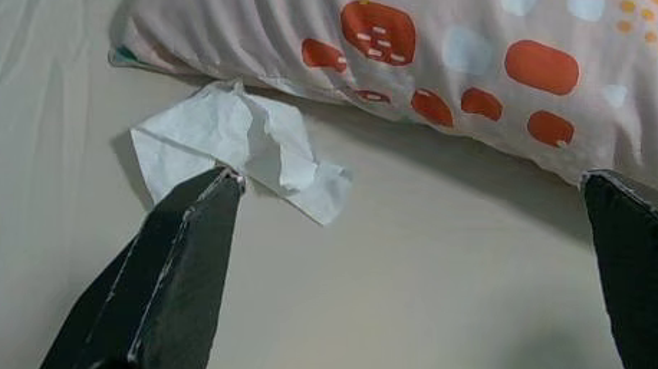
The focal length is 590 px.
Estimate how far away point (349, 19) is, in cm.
33.7
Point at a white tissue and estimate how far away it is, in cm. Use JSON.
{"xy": [252, 134], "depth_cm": 37.4}
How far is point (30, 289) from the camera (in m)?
0.33
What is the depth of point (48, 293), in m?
0.33
